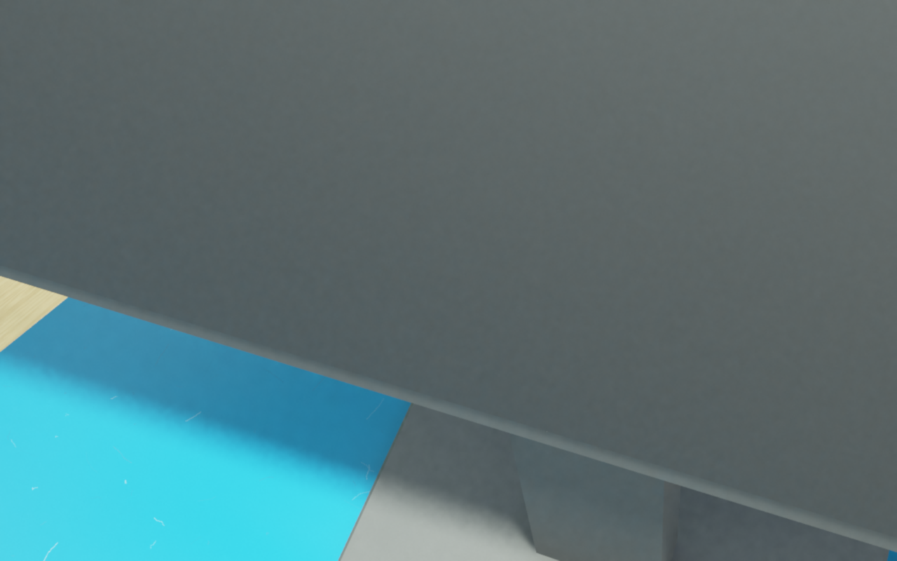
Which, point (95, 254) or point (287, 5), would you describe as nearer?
point (287, 5)

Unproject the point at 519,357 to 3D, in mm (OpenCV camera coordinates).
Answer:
(20, 22, 311)

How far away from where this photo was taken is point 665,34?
0.623ft

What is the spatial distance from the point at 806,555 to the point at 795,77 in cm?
32.6

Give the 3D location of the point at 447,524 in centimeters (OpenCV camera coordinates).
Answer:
(0.0, 10.8, 49.3)

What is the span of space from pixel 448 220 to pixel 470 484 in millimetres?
259

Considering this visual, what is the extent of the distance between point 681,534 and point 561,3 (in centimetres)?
33.2

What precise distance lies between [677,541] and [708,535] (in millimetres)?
13

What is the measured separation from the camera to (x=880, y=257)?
0.707 ft

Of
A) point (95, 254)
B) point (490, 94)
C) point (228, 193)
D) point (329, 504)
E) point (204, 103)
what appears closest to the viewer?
point (490, 94)

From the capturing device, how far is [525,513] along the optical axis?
1.608 feet

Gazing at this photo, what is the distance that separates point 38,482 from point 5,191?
0.24 meters

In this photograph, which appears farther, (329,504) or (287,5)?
(329,504)

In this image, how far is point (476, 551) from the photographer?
48.4 cm

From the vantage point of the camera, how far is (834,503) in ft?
1.01

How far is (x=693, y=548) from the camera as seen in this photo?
1.544 ft

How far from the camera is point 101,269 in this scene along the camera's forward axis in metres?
0.38

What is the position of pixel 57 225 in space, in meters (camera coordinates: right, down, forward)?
(-0.128, -0.018, 0.363)

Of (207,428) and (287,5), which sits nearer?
(287,5)

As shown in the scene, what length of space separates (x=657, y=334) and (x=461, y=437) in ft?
0.84

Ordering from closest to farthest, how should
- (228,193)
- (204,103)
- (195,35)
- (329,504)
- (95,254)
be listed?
(195,35) < (204,103) < (228,193) < (95,254) < (329,504)

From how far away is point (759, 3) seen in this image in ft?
0.58

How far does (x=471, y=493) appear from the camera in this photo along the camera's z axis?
49.9 centimetres
